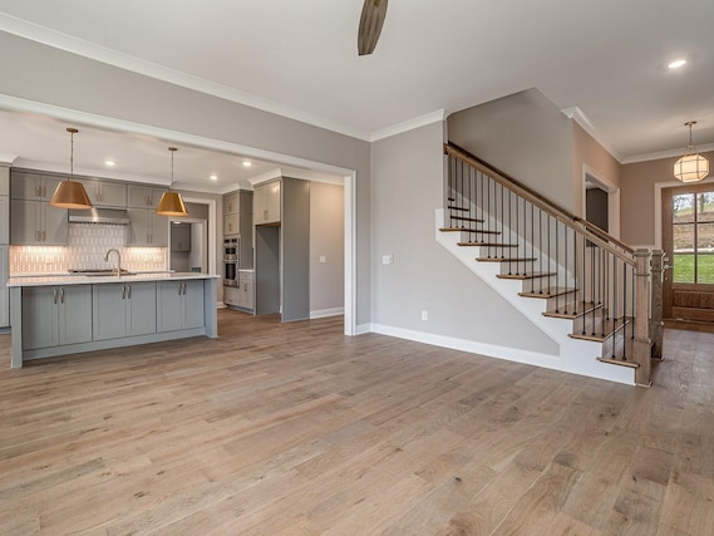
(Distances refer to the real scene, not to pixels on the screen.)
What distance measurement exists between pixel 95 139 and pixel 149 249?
291cm

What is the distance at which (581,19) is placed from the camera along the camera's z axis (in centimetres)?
291

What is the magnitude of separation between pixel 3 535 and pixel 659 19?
504 cm

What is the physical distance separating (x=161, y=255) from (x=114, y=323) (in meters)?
3.38

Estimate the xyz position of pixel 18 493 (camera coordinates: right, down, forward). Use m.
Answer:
(-1.62, 1.08, 1.71)

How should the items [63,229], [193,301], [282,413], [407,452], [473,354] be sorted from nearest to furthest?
[407,452] < [282,413] < [473,354] < [193,301] < [63,229]

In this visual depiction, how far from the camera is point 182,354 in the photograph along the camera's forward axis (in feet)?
13.9

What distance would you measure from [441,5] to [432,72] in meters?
0.98

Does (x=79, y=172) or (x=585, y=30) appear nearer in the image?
(x=585, y=30)

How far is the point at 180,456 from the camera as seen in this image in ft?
6.81

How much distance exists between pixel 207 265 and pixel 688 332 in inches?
348

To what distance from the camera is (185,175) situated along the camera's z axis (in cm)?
692

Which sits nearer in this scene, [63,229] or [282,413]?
[282,413]

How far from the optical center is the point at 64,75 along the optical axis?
9.64 ft

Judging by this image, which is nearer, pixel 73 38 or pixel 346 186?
pixel 73 38

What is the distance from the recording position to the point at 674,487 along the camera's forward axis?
74.4 inches

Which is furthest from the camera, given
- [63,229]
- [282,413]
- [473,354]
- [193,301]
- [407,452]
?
[63,229]

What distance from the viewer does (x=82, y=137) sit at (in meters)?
4.81

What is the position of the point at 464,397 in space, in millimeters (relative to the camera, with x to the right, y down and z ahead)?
(864, 1043, 3037)

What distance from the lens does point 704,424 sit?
260cm

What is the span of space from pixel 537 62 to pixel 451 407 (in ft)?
10.5

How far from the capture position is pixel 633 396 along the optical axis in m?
3.11

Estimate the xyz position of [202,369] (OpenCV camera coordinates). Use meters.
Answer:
(-1.55, 1.02, 3.67)
